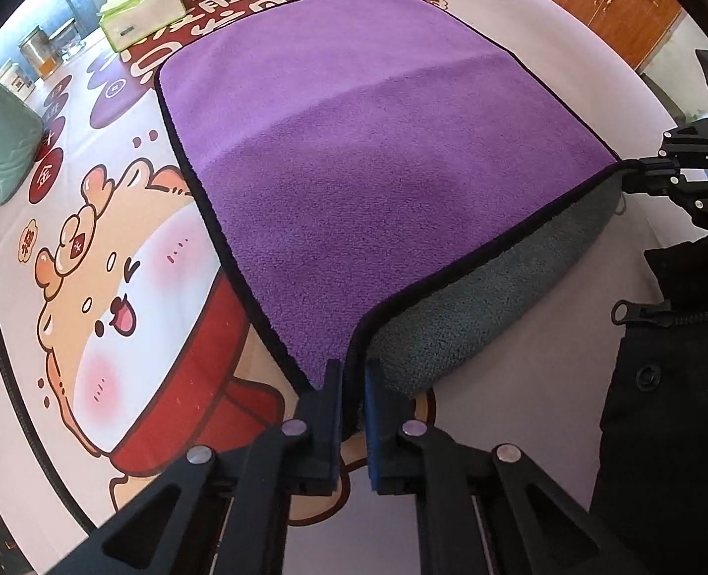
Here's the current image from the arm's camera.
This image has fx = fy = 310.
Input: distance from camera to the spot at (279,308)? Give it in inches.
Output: 5.3 in
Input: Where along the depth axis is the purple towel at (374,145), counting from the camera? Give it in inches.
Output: 6.2 in
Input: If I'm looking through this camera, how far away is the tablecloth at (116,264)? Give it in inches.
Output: 5.5 in
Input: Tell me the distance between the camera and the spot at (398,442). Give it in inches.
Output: 2.9 in
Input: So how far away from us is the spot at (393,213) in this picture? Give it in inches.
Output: 5.8 in
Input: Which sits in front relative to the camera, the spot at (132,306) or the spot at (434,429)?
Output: the spot at (434,429)
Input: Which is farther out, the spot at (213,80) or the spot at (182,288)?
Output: the spot at (213,80)
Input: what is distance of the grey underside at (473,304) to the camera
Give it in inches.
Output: 5.5 in
